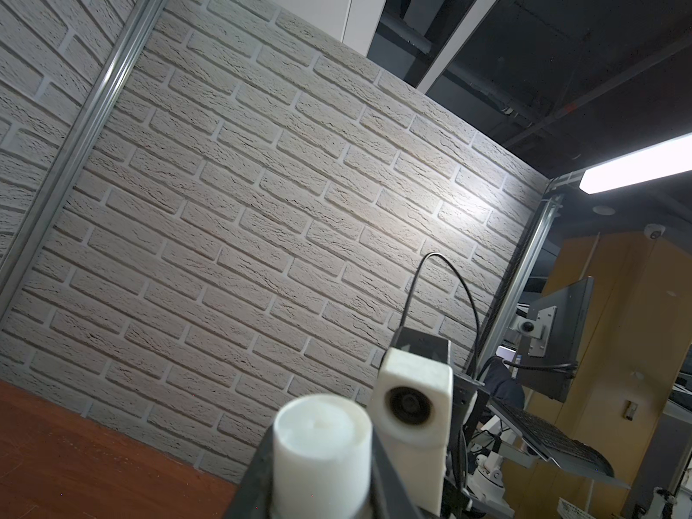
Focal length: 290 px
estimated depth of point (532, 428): 65.4 cm.
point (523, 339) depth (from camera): 75.9 cm.
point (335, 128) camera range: 68.7 cm.
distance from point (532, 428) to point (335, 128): 75.6 cm.
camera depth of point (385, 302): 71.3 cm.
